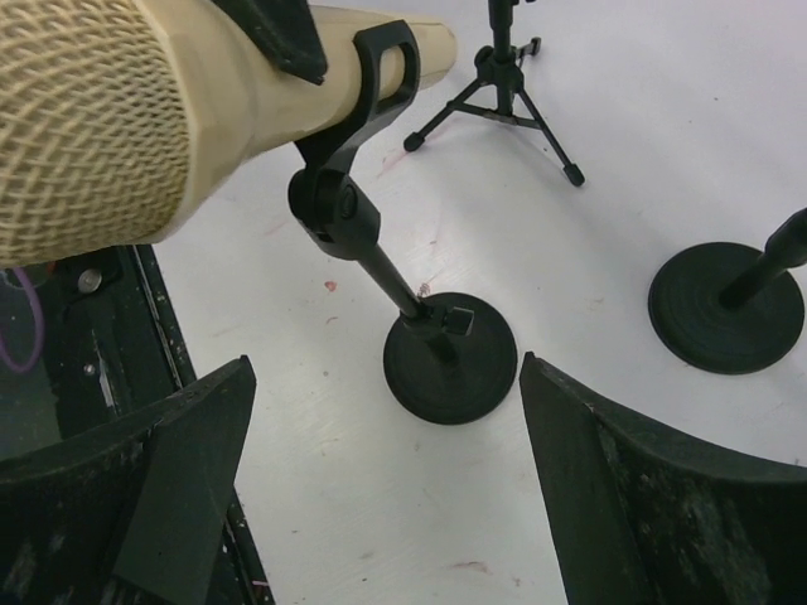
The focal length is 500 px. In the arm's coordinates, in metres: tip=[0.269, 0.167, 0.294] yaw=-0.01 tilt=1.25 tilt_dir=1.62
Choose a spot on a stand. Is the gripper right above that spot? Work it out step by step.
Stand: at (726, 303)
Going straight down, the gripper lands at: (465, 449)
Gap right in the image ≈ 0.211 m
Gap up in the image ≈ 0.101 m
Image right, in the arm's axes = (cos(yaw), sin(yaw)) = (cos(-0.01), sin(-0.01)) = (1.000, -0.010)
Image up, in the arm's axes = (-sin(yaw), cos(yaw)) = (0.010, 1.000)
Move = gap right * image right + gap up * image up = 0.211 * (1.000, -0.010) + 0.101 * (0.010, 1.000) = (0.212, 0.099) m
Target = tip + move = (0.269, 0.167) + (0.212, 0.099) = (0.481, 0.266) m
Distance to move = sqrt(0.212^2 + 0.099^2) = 0.234 m
Lined up (within 0.02 m)? 0.234 >= 0.02, so no
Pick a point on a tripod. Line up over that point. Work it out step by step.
Tripod: at (497, 62)
Going straight down, the gripper lands at: (465, 449)
Gap right in the image ≈ 0.053 m
Gap up in the image ≈ 0.311 m
Image right, in the arm's axes = (cos(yaw), sin(yaw)) = (cos(-0.01), sin(-0.01)) = (1.000, -0.010)
Image up, in the arm's axes = (-sin(yaw), cos(yaw)) = (0.010, 1.000)
Move = gap right * image right + gap up * image up = 0.053 * (1.000, -0.010) + 0.311 * (0.010, 1.000) = (0.056, 0.310) m
Target = tip + move = (0.269, 0.167) + (0.056, 0.310) = (0.325, 0.477) m
Distance to move = sqrt(0.056^2 + 0.310^2) = 0.315 m
Lined up before the move (within 0.02 m)? 0.315 >= 0.02, so no
